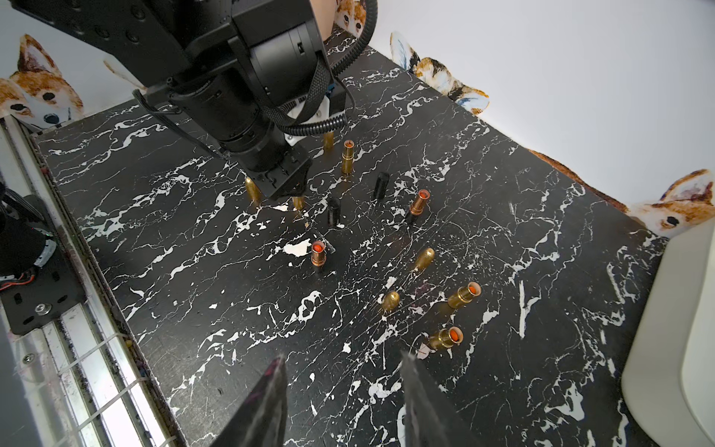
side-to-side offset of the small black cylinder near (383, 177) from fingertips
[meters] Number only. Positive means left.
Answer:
-0.056
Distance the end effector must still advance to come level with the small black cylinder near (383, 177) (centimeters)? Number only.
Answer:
33.2
